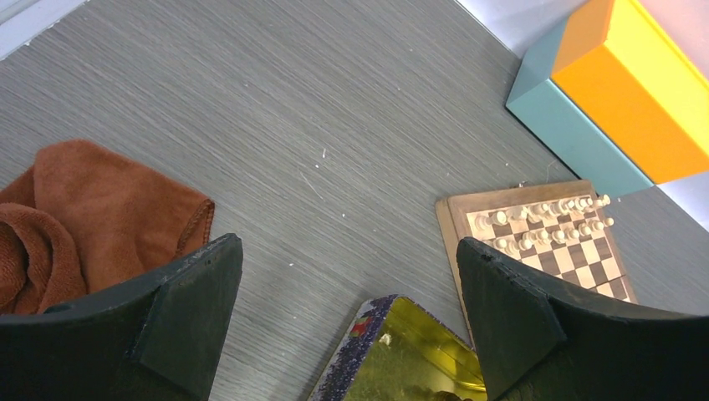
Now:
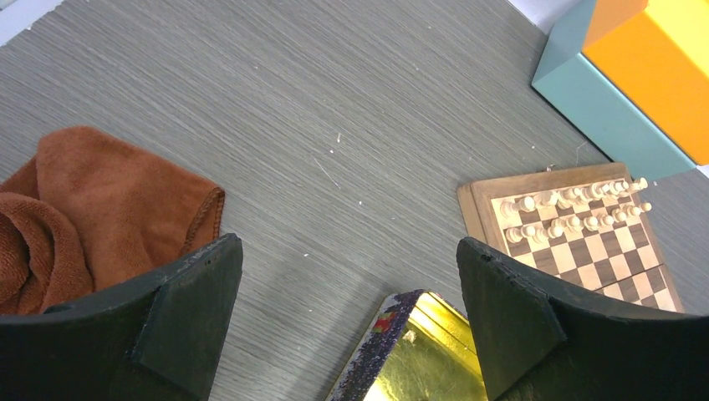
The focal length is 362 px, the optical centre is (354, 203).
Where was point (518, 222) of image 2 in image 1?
[492, 235]
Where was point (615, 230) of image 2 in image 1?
[581, 243]
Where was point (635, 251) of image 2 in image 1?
[599, 263]
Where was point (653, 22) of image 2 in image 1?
[612, 54]
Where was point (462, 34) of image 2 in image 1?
[442, 57]
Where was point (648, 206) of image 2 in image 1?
[611, 221]
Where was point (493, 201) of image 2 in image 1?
[468, 215]
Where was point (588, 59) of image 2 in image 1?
[556, 85]
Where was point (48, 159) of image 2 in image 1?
[46, 171]
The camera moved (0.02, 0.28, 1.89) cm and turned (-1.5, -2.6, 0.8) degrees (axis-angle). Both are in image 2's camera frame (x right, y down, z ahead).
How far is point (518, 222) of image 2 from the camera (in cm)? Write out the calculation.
In image 1: (492, 235)
Lens distortion: small
Corrected for the turn = (492, 235) rotated by (1.5, 2.6, -0.8) degrees = (511, 224)
Parallax in x = 511 - 518 = -7 px, too small to triangulate
Depth by eye ~ 38.0 cm
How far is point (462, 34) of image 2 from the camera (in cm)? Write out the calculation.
In image 1: (442, 57)
Lens distortion: small
Corrected for the turn = (442, 57) rotated by (1.5, 2.6, -0.8) degrees = (459, 43)
Parallax in y = 43 - 34 = 9 px, too small to triangulate
Depth by eye ~ 46.7 cm
